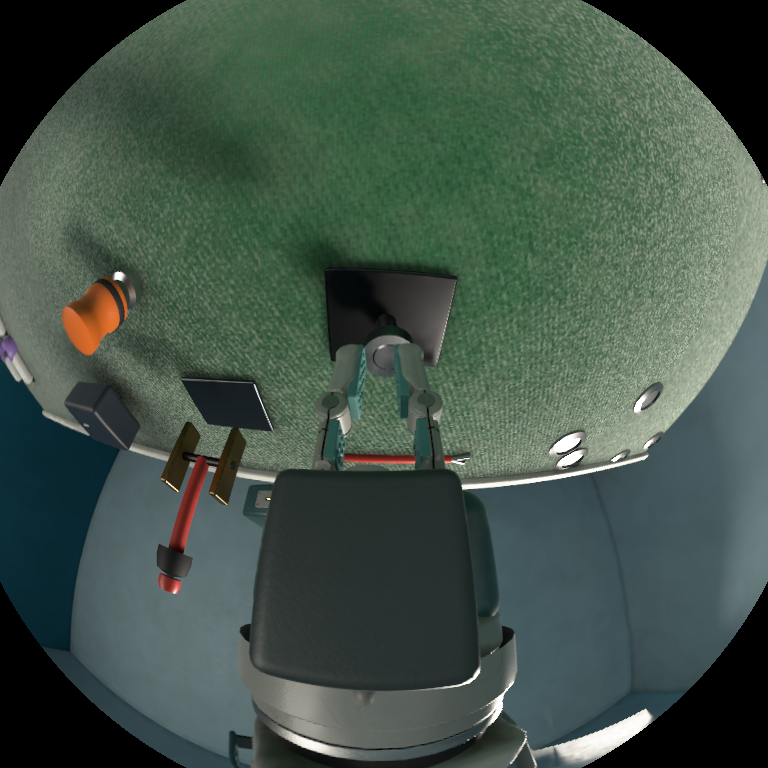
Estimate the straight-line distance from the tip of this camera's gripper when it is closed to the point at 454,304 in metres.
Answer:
0.12

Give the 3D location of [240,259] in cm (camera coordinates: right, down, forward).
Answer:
(-11.4, -9.9, 16.8)

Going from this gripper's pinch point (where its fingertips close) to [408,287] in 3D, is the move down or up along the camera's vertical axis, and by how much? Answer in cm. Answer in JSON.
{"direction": "up", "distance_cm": 6.6}

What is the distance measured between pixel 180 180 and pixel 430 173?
189 millimetres

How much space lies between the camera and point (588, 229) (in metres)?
0.14

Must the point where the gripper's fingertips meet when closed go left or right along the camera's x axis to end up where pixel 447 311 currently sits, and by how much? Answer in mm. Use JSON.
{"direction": "right", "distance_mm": 53}

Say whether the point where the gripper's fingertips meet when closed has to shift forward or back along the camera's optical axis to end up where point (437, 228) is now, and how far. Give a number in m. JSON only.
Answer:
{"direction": "forward", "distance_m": 0.038}

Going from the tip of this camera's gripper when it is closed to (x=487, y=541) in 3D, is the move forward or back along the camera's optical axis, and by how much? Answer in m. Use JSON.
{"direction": "back", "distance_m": 0.072}

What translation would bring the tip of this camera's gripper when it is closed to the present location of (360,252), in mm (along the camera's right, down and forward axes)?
(-15, -90, 52)

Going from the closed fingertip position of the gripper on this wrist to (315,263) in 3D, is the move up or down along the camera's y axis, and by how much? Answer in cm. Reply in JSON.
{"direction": "up", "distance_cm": 8.5}

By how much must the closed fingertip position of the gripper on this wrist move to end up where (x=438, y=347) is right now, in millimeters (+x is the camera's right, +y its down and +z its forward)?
(50, -26, 104)

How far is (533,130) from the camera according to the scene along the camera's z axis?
0.313ft

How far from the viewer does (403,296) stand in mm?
190

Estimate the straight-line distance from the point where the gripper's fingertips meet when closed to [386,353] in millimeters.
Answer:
53

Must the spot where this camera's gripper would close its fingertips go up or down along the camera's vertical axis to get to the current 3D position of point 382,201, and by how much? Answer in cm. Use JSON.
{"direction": "up", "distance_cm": 11.7}

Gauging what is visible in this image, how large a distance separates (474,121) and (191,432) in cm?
38.7

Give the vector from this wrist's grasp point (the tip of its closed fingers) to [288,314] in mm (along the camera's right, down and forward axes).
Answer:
(-80, -54, 87)

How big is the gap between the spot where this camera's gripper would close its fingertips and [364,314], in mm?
96

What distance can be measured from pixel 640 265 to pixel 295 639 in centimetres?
33.6

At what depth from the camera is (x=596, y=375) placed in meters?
0.26
